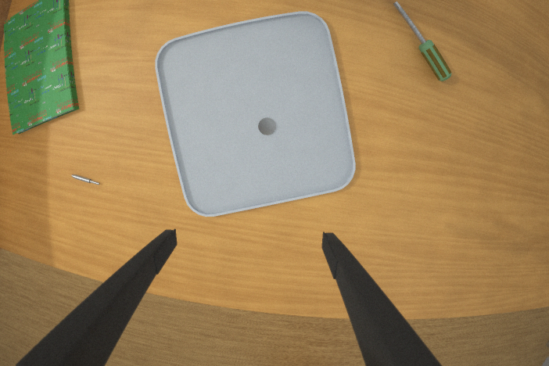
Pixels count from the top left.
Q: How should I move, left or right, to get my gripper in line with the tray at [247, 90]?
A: Left.
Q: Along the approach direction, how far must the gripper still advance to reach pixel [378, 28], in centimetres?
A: Roughly 26.8 cm.
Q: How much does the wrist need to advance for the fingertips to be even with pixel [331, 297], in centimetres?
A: Roughly 25.3 cm.
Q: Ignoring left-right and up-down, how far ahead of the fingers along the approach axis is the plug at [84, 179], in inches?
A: Roughly 9.7 in.
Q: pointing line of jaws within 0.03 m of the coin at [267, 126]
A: No.
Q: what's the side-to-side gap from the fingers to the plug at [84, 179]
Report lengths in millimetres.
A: Left 275 mm.
